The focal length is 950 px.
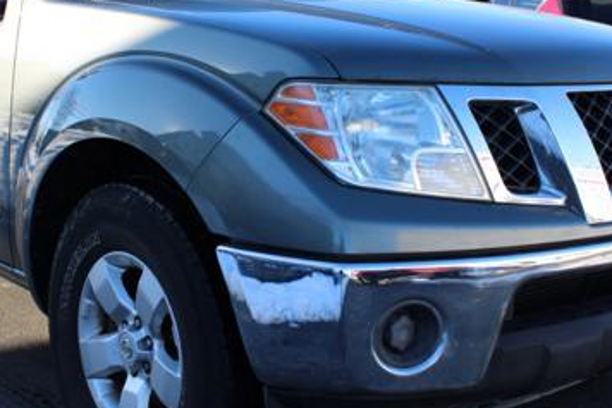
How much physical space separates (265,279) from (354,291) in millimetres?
202

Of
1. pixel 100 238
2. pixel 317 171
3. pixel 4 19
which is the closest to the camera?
pixel 317 171

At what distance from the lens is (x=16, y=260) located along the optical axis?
9.69 feet

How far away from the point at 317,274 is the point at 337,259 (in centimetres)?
5

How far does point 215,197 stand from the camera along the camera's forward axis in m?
2.13

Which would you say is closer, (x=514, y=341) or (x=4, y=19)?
(x=514, y=341)

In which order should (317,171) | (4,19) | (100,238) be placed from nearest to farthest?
(317,171) → (100,238) → (4,19)

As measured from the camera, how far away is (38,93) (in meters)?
2.75

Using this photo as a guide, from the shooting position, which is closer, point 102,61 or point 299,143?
point 299,143

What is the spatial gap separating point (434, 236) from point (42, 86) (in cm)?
133

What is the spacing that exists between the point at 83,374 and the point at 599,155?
1482 millimetres

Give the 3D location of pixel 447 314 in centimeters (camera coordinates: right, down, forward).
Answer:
(29, 23, 202)

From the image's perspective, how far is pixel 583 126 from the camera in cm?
228

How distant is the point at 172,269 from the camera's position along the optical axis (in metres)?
2.24

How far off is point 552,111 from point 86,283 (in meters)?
1.29

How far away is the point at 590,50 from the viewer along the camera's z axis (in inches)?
97.1

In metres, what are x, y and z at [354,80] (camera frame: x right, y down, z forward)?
(0.11, -0.27, 2.11)

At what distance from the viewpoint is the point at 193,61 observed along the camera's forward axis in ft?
7.55

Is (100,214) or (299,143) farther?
(100,214)

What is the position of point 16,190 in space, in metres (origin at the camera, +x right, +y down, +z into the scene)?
(-0.88, -0.04, 2.84)

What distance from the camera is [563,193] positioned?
219 cm

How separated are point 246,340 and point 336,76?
0.61 meters

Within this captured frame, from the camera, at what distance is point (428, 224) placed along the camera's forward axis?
6.62 feet
